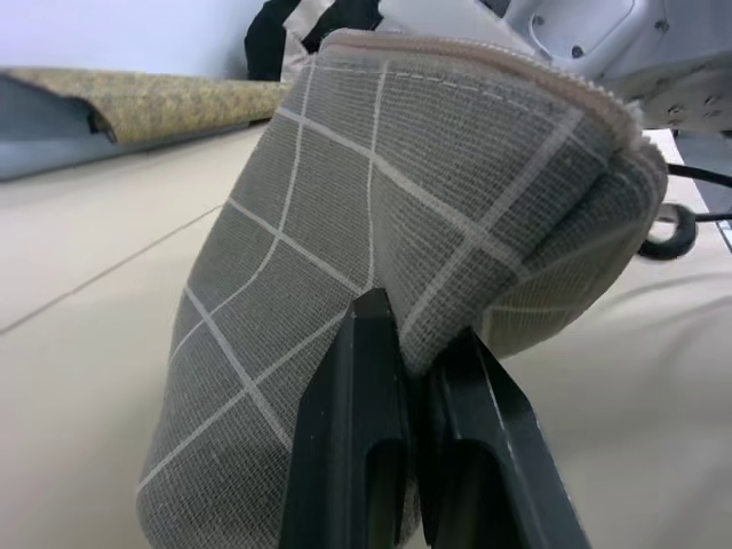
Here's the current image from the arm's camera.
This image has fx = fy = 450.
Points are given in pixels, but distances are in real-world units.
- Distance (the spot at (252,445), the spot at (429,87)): 0.077 metres.
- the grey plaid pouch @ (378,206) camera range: 0.093 metres.
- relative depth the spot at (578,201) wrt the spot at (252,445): -0.025 metres.
